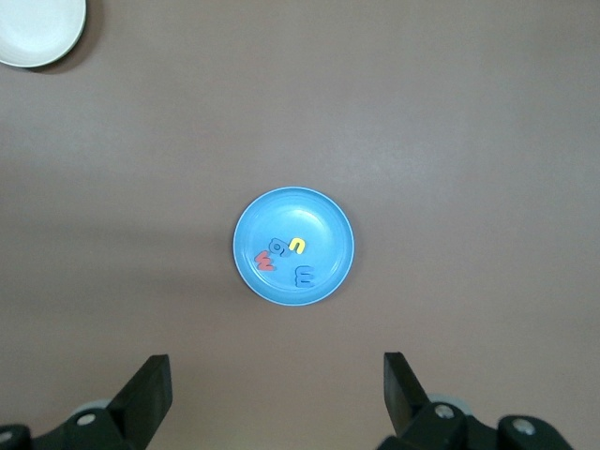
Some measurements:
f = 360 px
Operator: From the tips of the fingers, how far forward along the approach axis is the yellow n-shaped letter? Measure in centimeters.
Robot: I'd say 44.9 cm.
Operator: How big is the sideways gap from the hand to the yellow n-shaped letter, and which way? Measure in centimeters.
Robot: Approximately 0.6 cm right.
